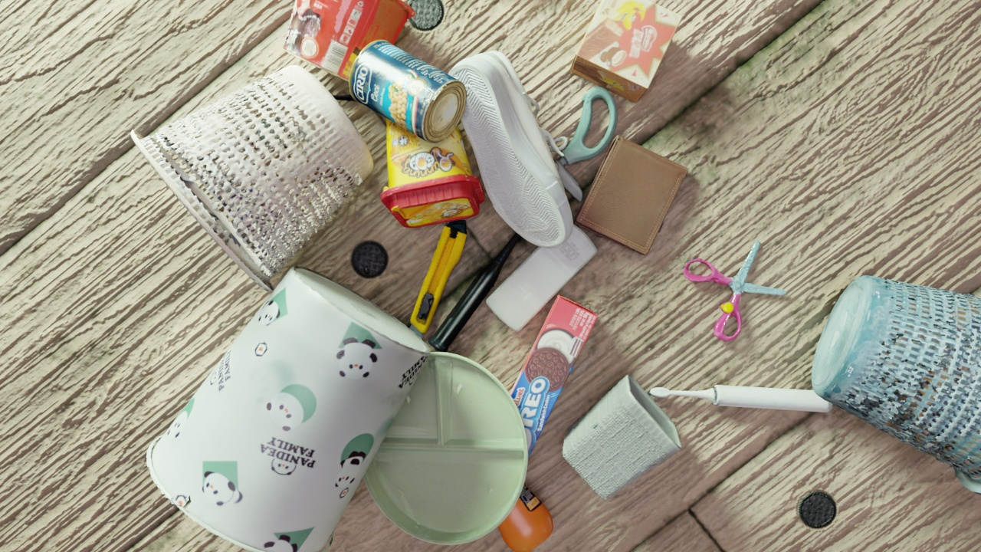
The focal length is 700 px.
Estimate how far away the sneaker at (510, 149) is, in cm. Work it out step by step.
Opposite edges: (479, 53), (546, 247)
Physical size parallel to the image plane ≈ 24.4 cm
Size in the image = √((546 − 479)² + (247 − 53)²) = 205 px
Depth = focal length × physical size ÷ size in the image = 700 × 24.4 ÷ 205 = 83.3 cm
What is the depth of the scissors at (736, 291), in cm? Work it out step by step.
Opposite edges: (692, 259), (733, 339)
Physical size parallel to the image plane ≈ 11.3 cm
Size in the image = √((733 − 692)² + (339 − 259)²) = 90 px
Depth = focal length × physical size ÷ size in the image = 700 × 11.3 ÷ 90 = 87.9 cm
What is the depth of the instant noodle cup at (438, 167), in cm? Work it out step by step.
Opposite edges: (404, 128), (404, 226)
Physical size parallel to the image plane ≈ 11.7 cm
Size in the image = 226 − 128 = 98 px
Depth = focal length × physical size ÷ size in the image = 700 × 11.7 ÷ 98 = 83.6 cm
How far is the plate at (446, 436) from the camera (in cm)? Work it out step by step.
Opposite edges: (493, 374), (407, 533)
Physical size parallel to the image plane ≈ 22.0 cm
Size in the image = √((493 − 407)² + (533 − 374)²) = 181 px
Depth = focal length × physical size ÷ size in the image = 700 × 22.0 ÷ 181 = 85.1 cm
